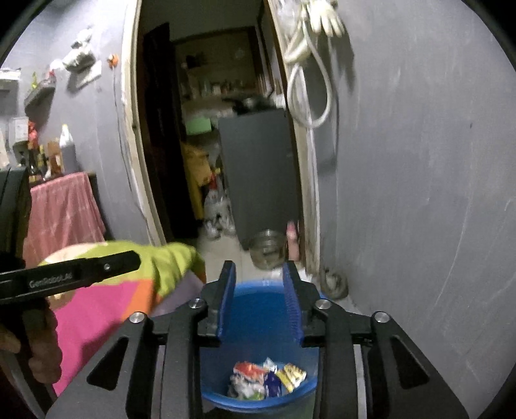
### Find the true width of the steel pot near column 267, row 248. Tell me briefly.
About 0.205 m across.

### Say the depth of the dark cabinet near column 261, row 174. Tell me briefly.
1.135 m.

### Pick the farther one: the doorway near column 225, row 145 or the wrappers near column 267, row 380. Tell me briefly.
Looks like the doorway.

